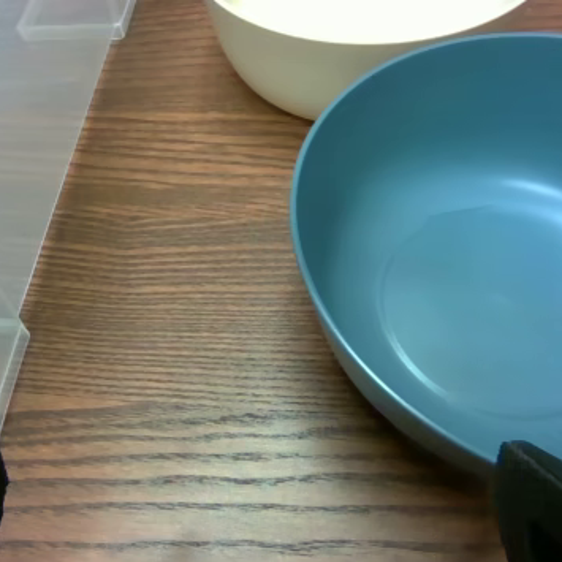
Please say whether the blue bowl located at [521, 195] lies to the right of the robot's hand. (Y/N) Y
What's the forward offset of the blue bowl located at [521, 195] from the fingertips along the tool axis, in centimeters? ~15.2 centimeters
